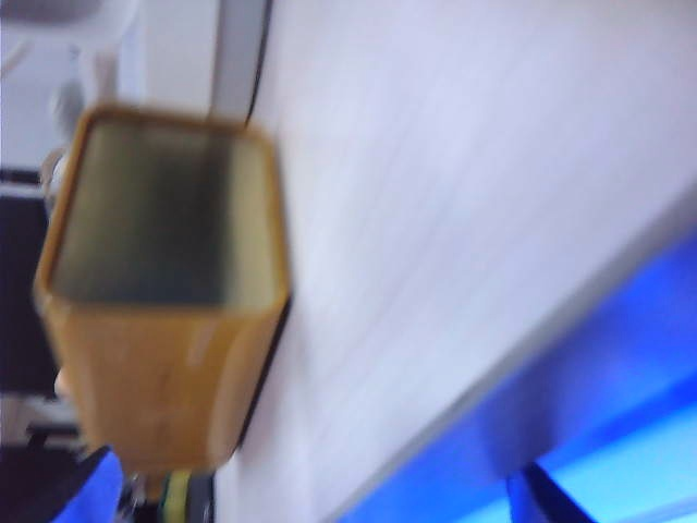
Please say distance from gripper finger tip until the yellow box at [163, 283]. I need it in inches.
Answer: 2.3in
